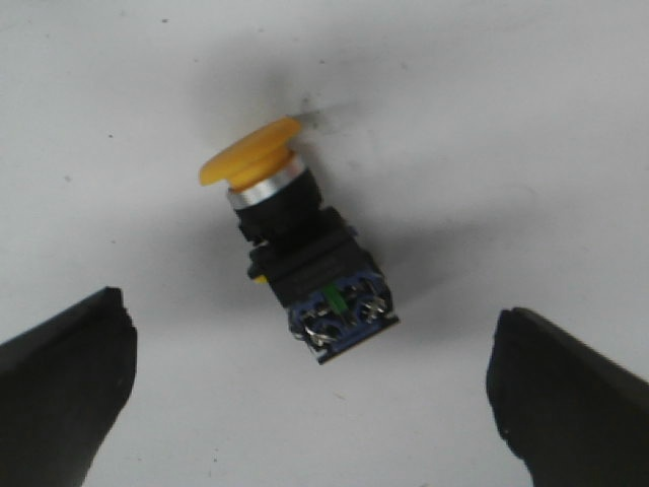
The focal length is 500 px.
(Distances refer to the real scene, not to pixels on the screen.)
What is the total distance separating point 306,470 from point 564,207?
0.481 feet

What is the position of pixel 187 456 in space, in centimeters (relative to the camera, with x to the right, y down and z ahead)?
(-5.6, 9.4, 20.2)

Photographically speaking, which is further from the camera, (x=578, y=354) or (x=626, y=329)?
(x=626, y=329)

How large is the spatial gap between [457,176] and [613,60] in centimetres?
6.9

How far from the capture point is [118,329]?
3.54 inches

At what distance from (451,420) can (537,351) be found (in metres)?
0.135

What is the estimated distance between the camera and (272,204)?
0.514 ft

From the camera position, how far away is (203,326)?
192mm

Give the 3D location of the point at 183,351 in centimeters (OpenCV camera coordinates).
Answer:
(-5.5, 5.0, 19.3)

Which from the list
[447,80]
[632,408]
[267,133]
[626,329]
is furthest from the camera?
[626,329]

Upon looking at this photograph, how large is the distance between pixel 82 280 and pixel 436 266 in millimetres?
133

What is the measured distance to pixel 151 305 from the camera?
7.44 inches

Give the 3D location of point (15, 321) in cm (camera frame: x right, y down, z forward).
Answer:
(-11.5, 3.7, 18.7)

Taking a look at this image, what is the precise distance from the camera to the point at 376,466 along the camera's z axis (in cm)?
20.7

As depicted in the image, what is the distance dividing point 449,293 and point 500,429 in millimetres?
99

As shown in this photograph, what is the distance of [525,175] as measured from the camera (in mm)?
188

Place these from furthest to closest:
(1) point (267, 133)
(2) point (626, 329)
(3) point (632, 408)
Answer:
(2) point (626, 329) → (1) point (267, 133) → (3) point (632, 408)

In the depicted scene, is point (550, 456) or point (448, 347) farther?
point (448, 347)

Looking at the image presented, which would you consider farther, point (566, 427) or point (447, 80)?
point (447, 80)

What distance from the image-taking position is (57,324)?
0.253 feet

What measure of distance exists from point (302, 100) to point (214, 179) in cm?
4.7

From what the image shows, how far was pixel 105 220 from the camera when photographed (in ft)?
0.598

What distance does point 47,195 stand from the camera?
0.179 metres
